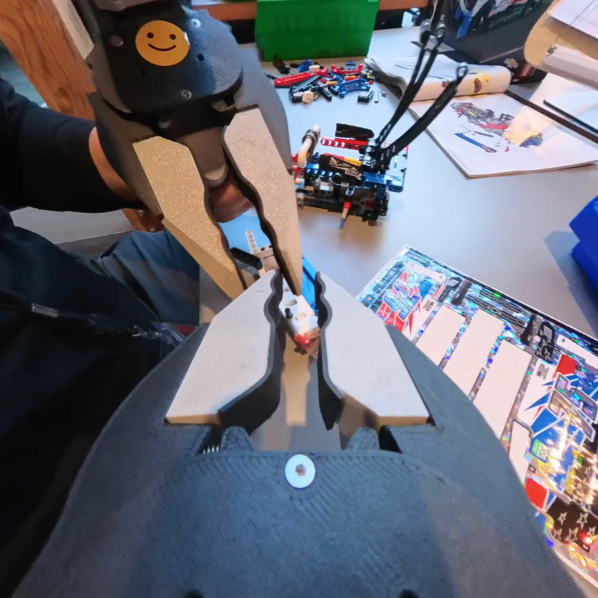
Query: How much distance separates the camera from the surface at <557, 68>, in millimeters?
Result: 381 mm
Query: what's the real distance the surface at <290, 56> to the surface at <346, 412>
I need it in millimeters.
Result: 858 mm
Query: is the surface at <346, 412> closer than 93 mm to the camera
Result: yep
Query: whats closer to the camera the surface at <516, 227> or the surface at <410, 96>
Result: the surface at <410, 96>
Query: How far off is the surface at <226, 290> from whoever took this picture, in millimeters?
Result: 131 mm
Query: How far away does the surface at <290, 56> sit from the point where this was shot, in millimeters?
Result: 635 mm
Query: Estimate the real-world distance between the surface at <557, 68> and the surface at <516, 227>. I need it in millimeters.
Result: 328 mm
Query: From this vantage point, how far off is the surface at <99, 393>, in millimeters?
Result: 195 mm
